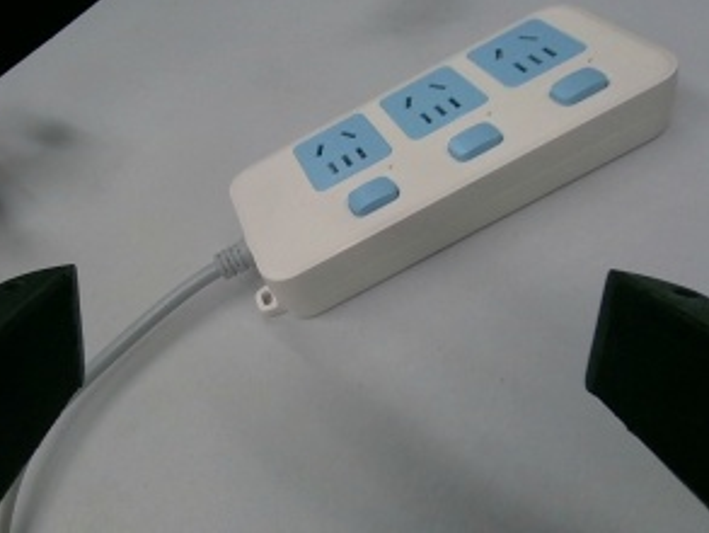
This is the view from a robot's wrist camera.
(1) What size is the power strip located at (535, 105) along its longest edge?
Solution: ~164 millimeters
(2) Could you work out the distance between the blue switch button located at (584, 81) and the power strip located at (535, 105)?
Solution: ~18 millimeters
